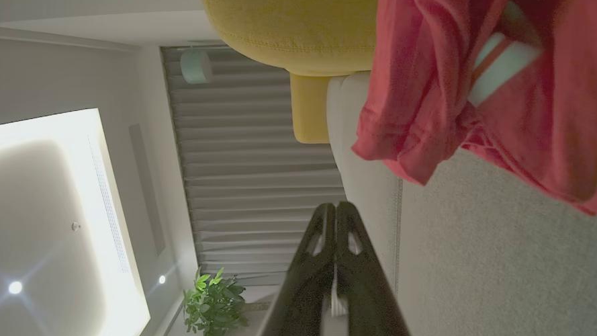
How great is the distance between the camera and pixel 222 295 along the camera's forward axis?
144.56 inches

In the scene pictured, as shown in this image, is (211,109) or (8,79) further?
(211,109)

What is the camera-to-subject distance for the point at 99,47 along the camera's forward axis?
3.075 meters

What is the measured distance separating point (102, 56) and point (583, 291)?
383.4 centimetres

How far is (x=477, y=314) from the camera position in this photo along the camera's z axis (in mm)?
213

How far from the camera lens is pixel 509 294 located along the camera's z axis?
0.586 ft

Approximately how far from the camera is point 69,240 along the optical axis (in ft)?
9.155

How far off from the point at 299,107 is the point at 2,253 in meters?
2.293

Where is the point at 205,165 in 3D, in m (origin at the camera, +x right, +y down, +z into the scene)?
(-1.105, -0.023, 4.128)

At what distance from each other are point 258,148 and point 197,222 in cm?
126.8

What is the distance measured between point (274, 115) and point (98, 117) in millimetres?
1699

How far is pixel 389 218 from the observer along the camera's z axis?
668 millimetres

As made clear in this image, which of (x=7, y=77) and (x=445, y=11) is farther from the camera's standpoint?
(x=7, y=77)

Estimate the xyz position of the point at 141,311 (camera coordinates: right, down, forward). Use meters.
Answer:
(-1.676, 1.538, 3.616)

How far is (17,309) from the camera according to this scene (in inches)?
89.10

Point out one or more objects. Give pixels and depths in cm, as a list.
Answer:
- garment (547, 66): 11.2 cm

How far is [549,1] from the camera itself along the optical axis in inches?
4.41

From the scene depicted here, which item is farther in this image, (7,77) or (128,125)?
(128,125)
